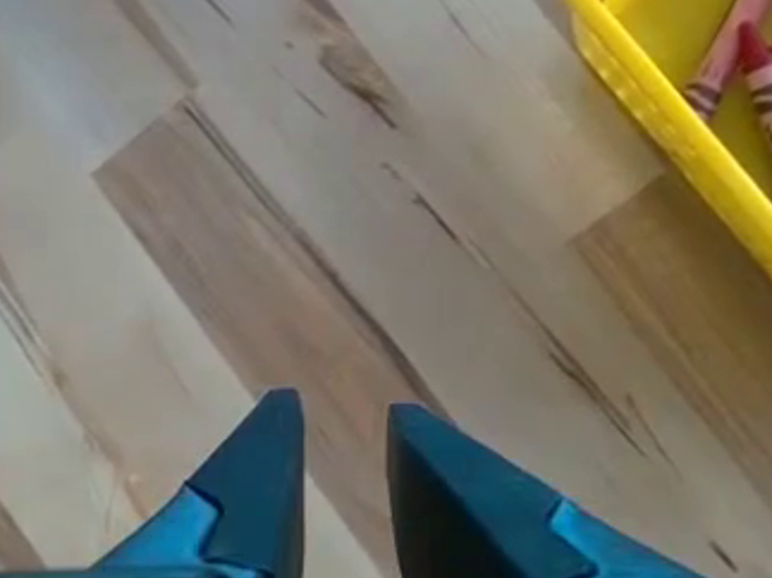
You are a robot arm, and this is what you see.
Question: If the pink-red crayon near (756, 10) were dragged vertically to the bottom of the photo, would the bottom-left quarter contain it?
Answer: No

Question: If a curtain were drawn across the photo starting from the right edge, would the pink-red crayon be hidden before the centre is?
Answer: Yes

